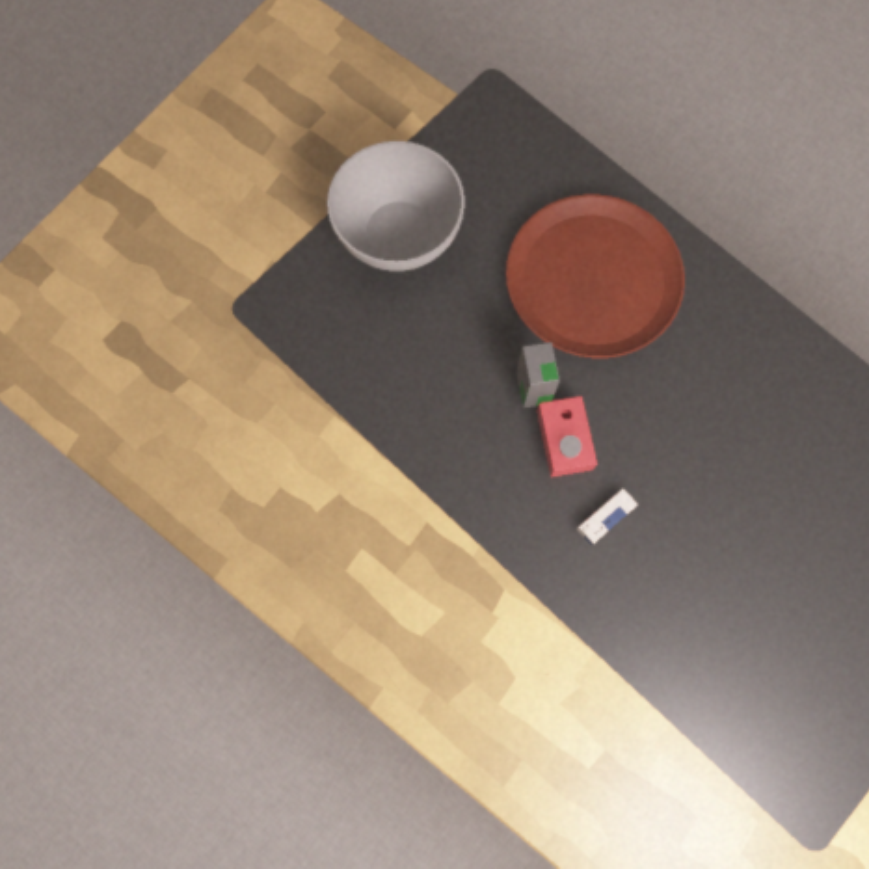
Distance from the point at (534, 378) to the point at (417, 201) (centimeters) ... 22.8
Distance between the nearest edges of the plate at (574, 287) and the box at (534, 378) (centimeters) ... 1.9
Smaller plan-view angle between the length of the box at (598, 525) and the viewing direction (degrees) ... 52
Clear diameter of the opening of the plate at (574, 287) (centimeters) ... 16.0
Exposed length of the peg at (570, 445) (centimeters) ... 0.6
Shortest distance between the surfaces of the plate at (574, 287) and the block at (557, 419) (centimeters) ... 4.1
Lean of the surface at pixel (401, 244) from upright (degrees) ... 90
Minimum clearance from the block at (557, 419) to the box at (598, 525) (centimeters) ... 3.0
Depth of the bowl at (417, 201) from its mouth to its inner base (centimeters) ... 5.5
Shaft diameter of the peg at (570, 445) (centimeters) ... 1.9
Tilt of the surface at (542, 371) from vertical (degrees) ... 89
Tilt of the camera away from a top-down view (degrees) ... 15
